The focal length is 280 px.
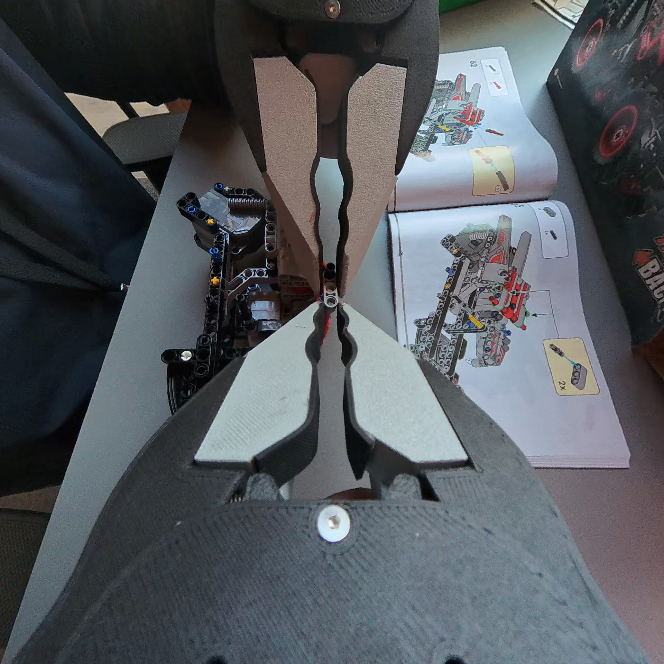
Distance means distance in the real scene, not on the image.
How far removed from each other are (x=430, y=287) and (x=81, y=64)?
1.298ft

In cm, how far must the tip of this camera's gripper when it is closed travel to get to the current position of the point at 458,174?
16.2

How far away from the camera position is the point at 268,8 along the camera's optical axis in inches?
4.12

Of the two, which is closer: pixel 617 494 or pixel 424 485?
pixel 424 485

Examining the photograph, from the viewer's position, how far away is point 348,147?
0.410 ft

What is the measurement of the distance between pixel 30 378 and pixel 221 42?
267mm

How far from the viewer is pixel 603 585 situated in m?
0.148

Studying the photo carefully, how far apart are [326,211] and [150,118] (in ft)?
1.329

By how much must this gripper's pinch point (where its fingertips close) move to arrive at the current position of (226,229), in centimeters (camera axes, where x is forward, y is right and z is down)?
(3.4, -7.0, -5.5)

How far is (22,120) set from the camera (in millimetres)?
220

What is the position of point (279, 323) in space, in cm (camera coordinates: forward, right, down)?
(18.8, -3.5, -0.5)

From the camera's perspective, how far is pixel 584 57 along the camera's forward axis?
0.215 metres

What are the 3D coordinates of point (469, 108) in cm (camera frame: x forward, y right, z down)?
(25.7, 12.7, -20.7)

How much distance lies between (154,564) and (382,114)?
0.531 ft

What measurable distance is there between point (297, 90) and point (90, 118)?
2246 mm

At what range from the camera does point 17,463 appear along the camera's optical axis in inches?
10.00

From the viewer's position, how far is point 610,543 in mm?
153

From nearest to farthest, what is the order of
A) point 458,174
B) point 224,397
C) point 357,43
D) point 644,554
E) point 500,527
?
point 500,527
point 224,397
point 357,43
point 644,554
point 458,174

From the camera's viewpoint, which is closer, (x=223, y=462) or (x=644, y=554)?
(x=223, y=462)

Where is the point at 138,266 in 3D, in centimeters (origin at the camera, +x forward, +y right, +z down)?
(24.8, -17.2, -5.8)

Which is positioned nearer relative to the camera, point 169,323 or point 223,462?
point 223,462

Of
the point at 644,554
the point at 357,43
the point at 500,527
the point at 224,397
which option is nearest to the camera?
the point at 500,527

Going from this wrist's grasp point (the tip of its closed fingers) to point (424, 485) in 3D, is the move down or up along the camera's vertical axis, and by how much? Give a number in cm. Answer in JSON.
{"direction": "down", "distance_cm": 4.7}

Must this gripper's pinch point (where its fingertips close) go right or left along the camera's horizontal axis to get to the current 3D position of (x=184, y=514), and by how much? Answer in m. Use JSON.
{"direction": "left", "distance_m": 0.028}

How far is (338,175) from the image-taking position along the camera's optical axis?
25.5 centimetres

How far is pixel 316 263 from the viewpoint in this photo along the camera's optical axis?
142 millimetres

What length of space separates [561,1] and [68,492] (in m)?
0.632
